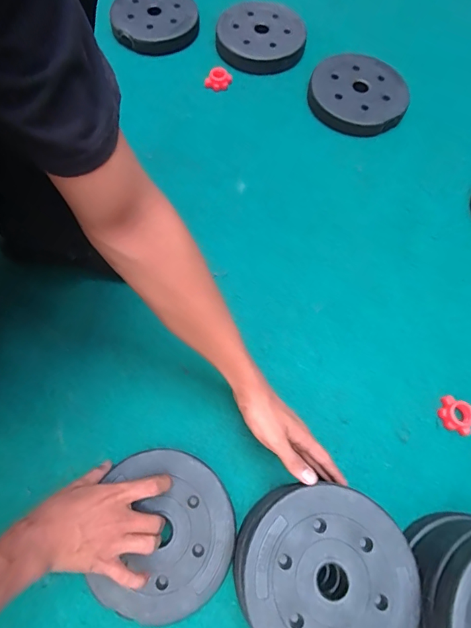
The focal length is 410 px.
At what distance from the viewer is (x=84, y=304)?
1.890 ft

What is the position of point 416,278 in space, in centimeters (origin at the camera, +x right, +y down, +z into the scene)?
(28.3, -5.6, 64.3)

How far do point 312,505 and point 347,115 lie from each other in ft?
2.05

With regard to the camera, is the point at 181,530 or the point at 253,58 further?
the point at 253,58

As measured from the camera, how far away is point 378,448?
1.785 ft

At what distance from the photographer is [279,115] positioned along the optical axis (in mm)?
747

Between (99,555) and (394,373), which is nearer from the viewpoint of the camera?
(99,555)

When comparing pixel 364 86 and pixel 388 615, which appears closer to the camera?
pixel 388 615

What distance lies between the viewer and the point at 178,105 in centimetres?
74.7

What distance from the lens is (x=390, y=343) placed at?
0.60 m

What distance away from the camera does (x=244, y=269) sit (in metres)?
0.62

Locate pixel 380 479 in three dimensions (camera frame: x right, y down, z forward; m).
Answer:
(0.184, 0.210, 0.530)

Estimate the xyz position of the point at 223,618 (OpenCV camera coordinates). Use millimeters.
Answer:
(-14, 342, 469)

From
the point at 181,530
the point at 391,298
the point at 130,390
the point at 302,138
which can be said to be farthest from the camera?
the point at 302,138

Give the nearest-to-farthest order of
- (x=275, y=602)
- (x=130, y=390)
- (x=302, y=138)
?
(x=275, y=602)
(x=130, y=390)
(x=302, y=138)

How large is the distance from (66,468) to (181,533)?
0.541 ft

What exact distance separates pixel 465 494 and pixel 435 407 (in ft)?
0.36

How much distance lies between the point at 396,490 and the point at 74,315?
19.24 inches

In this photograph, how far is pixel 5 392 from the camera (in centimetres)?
53.6

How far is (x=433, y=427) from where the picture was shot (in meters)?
0.56

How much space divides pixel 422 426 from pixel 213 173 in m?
0.50

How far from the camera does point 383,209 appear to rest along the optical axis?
68.4 centimetres

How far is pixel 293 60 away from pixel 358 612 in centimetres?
85.6
